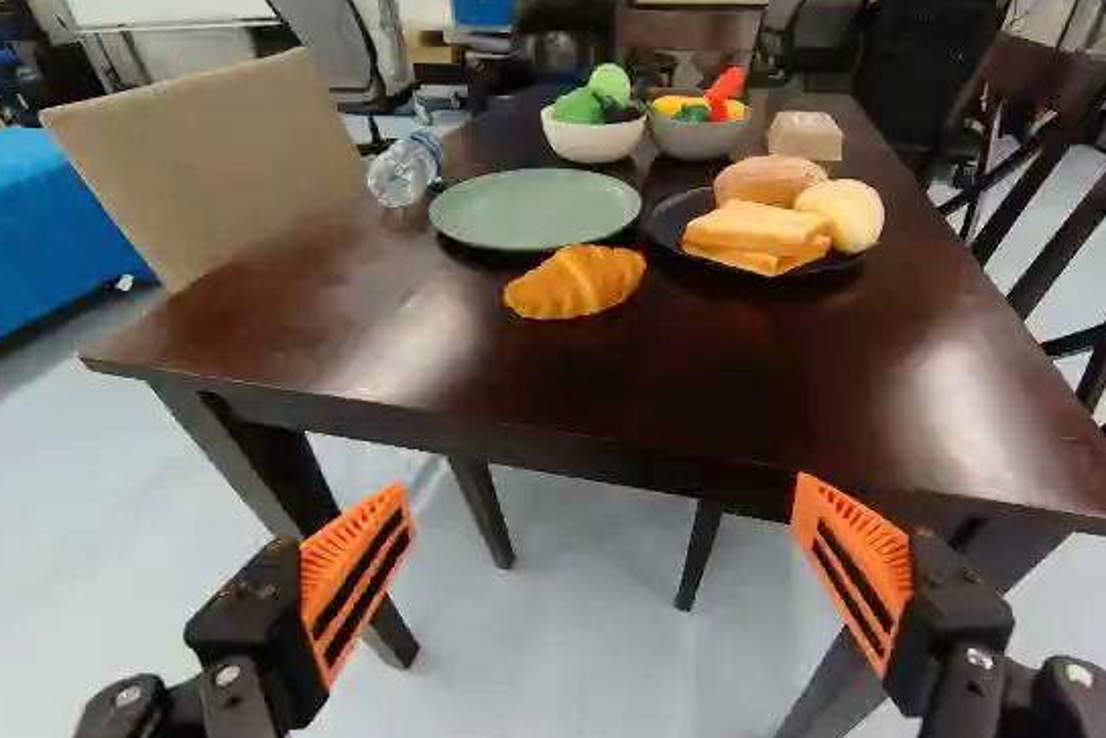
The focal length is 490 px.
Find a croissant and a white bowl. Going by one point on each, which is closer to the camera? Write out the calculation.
Croissant: at (574, 281), depth: about 42.1 cm
White bowl: at (592, 145), depth: about 72.4 cm
Comparison: 42.1 < 72.4
Closer: croissant
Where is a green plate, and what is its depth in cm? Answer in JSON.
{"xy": [537, 212], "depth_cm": 60.5}
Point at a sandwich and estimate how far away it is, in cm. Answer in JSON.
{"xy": [759, 236], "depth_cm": 45.0}
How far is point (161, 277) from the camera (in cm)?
75.5
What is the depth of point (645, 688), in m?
0.84
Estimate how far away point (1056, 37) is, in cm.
310.5
